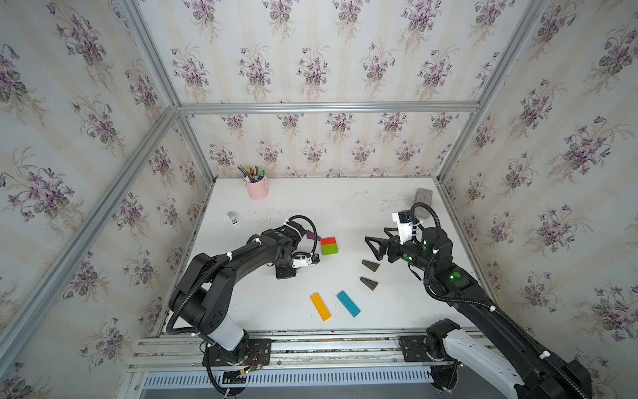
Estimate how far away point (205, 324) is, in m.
0.44
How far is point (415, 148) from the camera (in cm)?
115.8
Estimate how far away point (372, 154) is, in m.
1.17
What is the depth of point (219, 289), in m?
0.44
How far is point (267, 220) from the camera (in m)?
1.05
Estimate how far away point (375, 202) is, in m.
1.14
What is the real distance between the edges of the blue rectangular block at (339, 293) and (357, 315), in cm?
9.1
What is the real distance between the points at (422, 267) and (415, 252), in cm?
4.1
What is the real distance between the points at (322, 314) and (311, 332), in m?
0.07
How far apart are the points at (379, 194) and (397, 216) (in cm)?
51.2
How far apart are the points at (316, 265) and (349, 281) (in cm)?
15.6
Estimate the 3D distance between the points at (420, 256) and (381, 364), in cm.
36.5
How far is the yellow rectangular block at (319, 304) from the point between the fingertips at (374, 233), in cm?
31.6
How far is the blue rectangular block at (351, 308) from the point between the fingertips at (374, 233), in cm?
27.7
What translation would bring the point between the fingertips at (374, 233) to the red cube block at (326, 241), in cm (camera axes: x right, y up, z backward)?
-14.8, -5.8, -20.8
